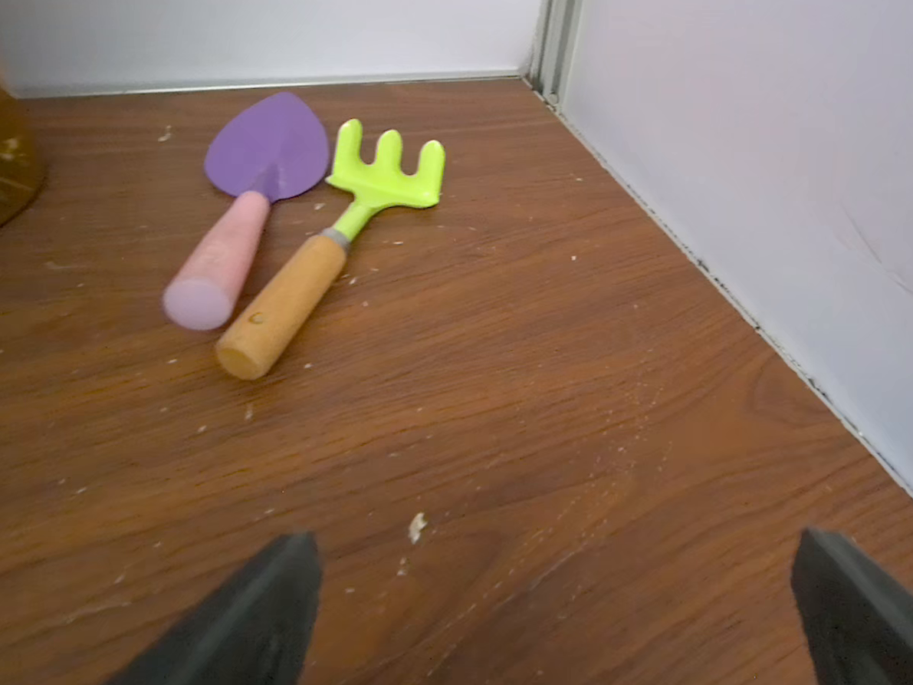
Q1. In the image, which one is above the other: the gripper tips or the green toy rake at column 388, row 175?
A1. the green toy rake at column 388, row 175

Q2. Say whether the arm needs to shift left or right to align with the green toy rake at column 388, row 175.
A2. left

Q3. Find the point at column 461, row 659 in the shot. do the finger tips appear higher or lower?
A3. higher

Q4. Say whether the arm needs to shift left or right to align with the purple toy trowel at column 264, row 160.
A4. left

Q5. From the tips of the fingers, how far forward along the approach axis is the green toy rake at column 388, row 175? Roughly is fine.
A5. 29 centimeters

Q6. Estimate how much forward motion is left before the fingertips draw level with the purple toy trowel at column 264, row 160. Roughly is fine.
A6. 29 centimeters

